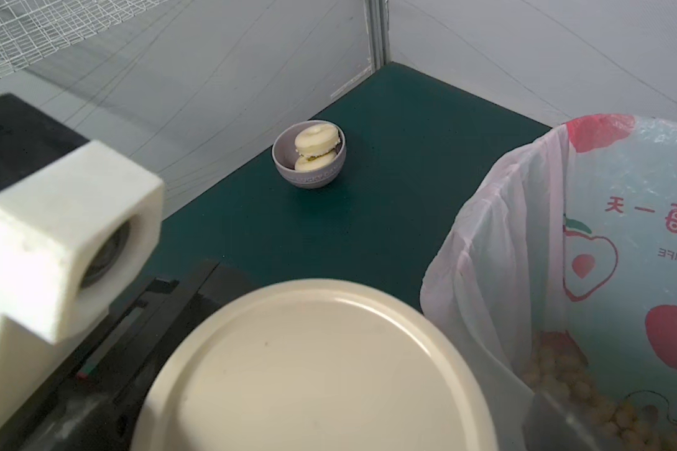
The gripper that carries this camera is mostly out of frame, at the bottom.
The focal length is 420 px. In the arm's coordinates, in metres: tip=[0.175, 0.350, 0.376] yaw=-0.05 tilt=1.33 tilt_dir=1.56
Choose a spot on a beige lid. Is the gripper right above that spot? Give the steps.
Beige lid: pixel (313, 423)
Where the gripper would land: (318, 419)
Error right in the image ≈ -0.001 m
Error up in the image ≈ -0.002 m
Image right, in the arm's axes = (cos(yaw), sin(yaw)) = (cos(-0.05), sin(-0.05)) = (0.999, -0.050)
Image up, in the arm's axes = (-sin(yaw), cos(yaw)) = (0.050, 0.999)
Move = error right × image right + error up × image up = -0.001 × (0.999, -0.050) + (-0.002) × (0.050, 0.999) = (-0.001, -0.002) m
Target = tip + move = (0.175, 0.350) + (-0.001, -0.002) = (0.174, 0.348) m
Distance to move = √((-0.001)² + (-0.002)²) = 0.002 m
Lined up (within 0.02 m)? 0.002 < 0.02, so yes
